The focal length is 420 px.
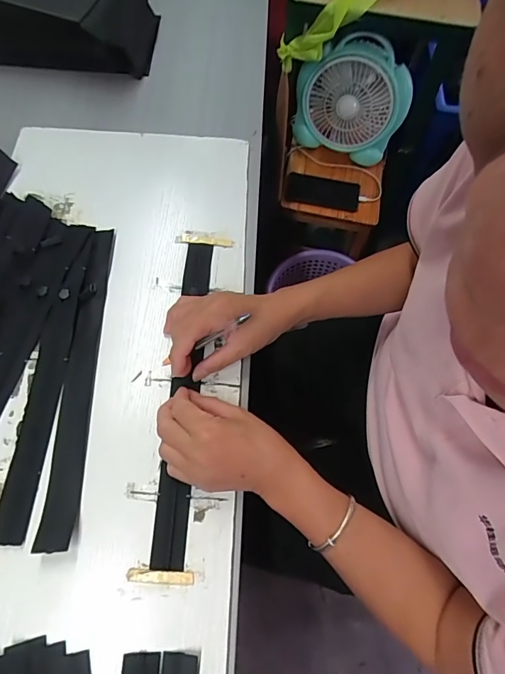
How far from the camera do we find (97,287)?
48.3 centimetres

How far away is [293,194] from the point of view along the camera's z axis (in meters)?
0.963

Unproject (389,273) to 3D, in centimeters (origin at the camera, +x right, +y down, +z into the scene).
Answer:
(15.9, -7.4, 49.1)

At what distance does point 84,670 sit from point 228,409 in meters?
0.241

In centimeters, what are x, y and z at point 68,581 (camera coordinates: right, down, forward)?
(-16.3, 21.7, 37.5)

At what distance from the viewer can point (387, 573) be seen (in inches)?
15.00

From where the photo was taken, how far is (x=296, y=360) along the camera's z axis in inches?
27.42

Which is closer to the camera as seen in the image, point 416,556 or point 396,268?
point 416,556

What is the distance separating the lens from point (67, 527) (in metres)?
0.377

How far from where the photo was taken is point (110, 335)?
1.512ft

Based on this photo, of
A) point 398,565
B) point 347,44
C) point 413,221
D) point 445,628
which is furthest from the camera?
point 347,44

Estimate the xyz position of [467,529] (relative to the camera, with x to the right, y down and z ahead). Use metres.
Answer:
(0.146, 0.131, 0.287)

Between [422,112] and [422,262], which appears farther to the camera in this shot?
[422,112]

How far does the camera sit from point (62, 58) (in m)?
0.617

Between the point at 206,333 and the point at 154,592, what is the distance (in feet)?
0.780

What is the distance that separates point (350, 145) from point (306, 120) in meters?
0.116

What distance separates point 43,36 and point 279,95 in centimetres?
37.5

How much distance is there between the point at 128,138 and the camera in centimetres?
58.4

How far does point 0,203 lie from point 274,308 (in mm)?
337

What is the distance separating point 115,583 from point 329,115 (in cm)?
93.6

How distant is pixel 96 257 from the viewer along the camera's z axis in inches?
19.78

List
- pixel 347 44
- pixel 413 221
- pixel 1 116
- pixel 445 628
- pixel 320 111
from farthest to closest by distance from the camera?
pixel 320 111 → pixel 347 44 → pixel 1 116 → pixel 413 221 → pixel 445 628

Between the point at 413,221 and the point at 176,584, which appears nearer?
the point at 176,584
